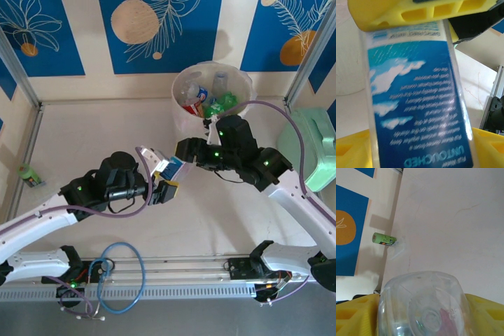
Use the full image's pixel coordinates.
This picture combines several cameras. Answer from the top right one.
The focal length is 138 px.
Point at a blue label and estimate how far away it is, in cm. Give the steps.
Location: (415, 105)
Edges: (374, 112), (459, 102)
Apparent size = sqrt((459 - 374)^2 + (112 - 102)^2) = 86 px
Physical size: about 3.7 cm
Depth = focal length * physical size / apparent size = 138 * 3.7 / 86 = 5.9 cm
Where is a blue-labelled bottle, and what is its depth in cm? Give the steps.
Location: (415, 97)
Edges: (368, 104), (462, 93)
Apparent size = sqrt((462 - 368)^2 + (104 - 93)^2) = 95 px
Physical size: about 4.3 cm
Depth = focal length * physical size / apparent size = 138 * 4.3 / 95 = 6.2 cm
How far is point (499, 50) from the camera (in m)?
0.603
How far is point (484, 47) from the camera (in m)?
0.630
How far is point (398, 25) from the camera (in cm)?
6.1
